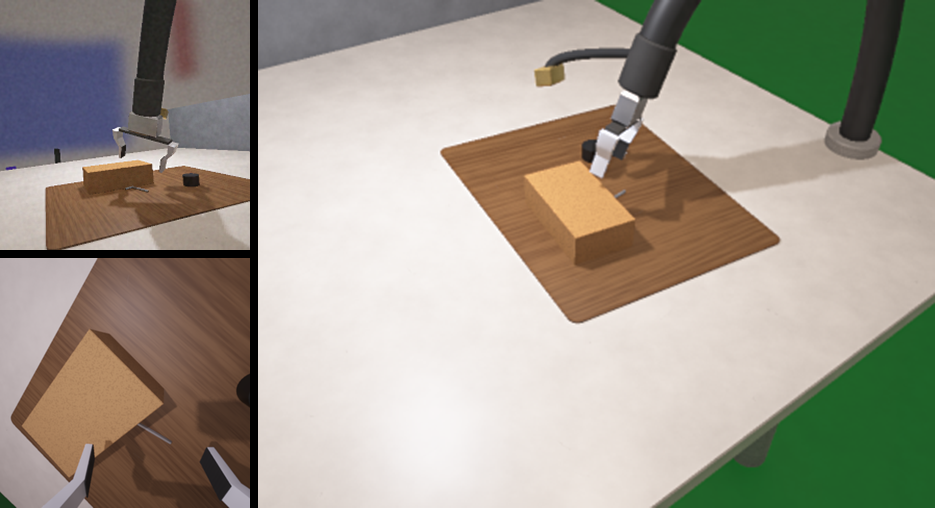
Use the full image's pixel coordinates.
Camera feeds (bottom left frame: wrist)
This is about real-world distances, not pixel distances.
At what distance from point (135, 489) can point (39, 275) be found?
325mm

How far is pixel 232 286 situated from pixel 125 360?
11.3 centimetres

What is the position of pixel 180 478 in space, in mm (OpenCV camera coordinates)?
(72, 126, 183)

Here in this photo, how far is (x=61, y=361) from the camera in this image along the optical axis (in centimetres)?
19.0

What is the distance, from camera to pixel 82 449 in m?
0.153

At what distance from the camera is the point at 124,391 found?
122mm

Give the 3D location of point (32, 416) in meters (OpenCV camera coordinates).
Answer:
(-0.113, 0.041, 0.163)

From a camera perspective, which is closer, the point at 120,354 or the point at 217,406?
the point at 120,354

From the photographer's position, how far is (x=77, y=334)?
173mm

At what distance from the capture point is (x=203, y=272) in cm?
12.6

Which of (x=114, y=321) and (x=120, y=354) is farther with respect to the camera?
(x=114, y=321)

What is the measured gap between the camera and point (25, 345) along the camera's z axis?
0.203 metres

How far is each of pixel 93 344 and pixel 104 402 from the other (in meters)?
0.054

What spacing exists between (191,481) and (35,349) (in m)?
0.280

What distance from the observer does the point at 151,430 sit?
174mm

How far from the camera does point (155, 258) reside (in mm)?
133
